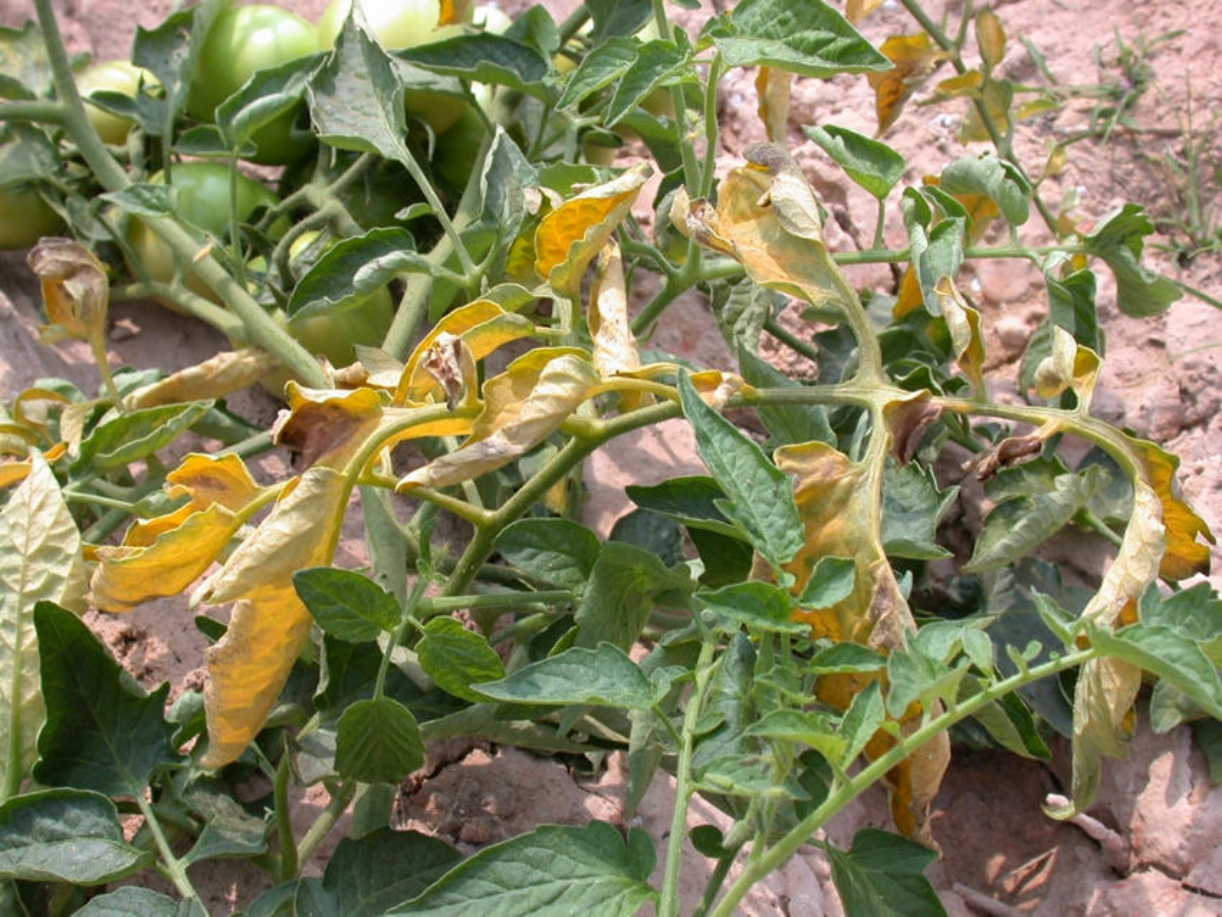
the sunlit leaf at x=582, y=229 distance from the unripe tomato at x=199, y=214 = 327 mm.
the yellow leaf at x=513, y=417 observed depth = 643 mm.
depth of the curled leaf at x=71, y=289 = 842 mm.
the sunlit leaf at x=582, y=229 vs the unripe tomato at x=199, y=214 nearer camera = The sunlit leaf.
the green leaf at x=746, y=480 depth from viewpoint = 613 mm.
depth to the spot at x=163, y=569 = 646 mm.
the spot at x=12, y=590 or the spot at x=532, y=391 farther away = The spot at x=12, y=590.
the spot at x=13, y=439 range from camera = 815 mm.
